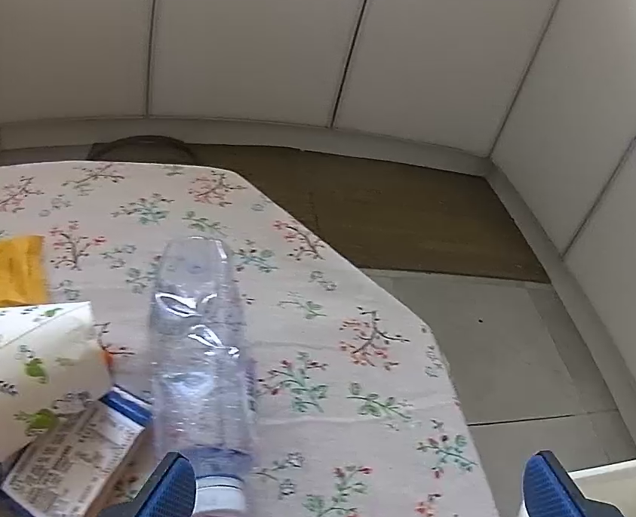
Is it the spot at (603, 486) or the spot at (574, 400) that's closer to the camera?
The spot at (603, 486) is nearer the lens.
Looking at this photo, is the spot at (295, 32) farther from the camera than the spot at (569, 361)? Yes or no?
Yes.
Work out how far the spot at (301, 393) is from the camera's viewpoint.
28.8cm, roughly.
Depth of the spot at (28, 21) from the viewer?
It's roughly 71.4cm from the lens.
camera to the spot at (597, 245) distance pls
Somewhere near 71.7cm.
